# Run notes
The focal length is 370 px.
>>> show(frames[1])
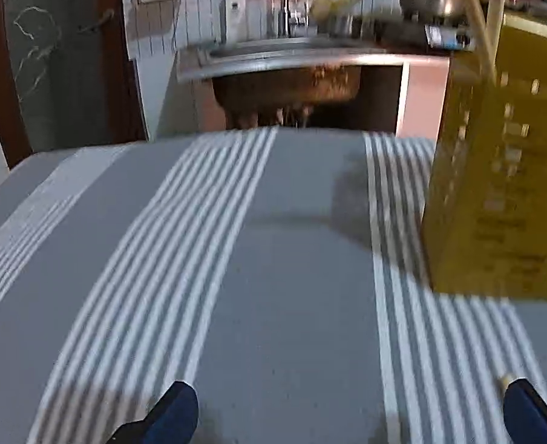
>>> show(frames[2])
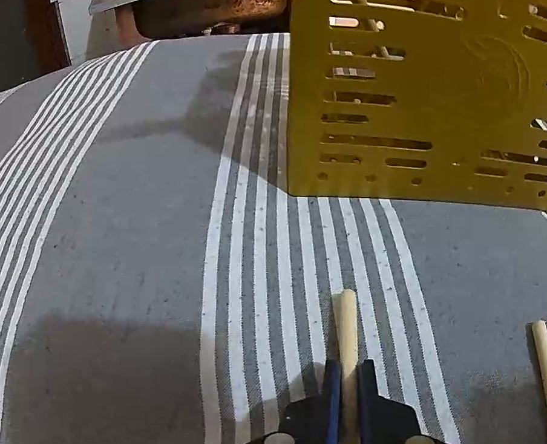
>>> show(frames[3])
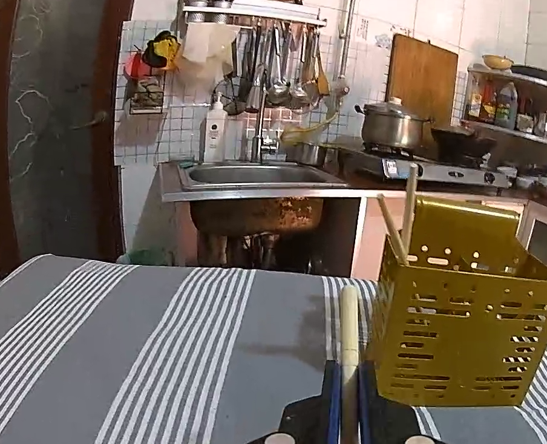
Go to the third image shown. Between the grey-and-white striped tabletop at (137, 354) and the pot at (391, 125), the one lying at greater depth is the pot.
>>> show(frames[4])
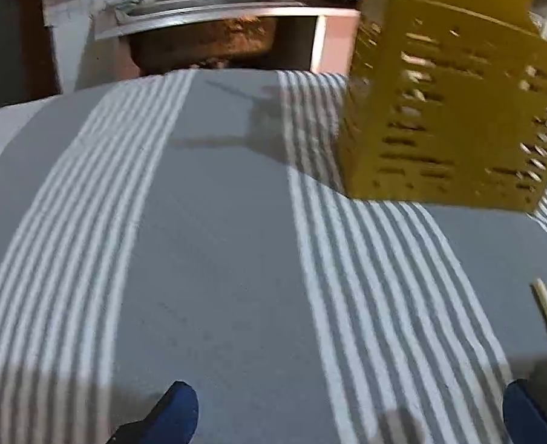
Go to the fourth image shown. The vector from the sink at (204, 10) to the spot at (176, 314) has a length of 90.8 cm.
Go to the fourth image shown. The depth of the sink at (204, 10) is 84.1 cm.
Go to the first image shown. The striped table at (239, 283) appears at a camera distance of 22.1 cm.
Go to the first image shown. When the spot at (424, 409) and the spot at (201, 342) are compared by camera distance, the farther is the spot at (201, 342).
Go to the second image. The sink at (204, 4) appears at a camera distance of 85.8 cm.
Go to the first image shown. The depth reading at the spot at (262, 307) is 20.4 cm.
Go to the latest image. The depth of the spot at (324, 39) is 105.1 cm.
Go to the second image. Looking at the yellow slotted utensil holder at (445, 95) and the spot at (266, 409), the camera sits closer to the spot at (266, 409).
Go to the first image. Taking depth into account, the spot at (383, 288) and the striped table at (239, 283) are 8.6 cm apart.
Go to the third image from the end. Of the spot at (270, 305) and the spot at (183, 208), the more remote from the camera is the spot at (183, 208).
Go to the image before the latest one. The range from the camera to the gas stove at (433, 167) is 132.0 cm.
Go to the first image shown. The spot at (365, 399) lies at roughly 15.2 cm from the camera.
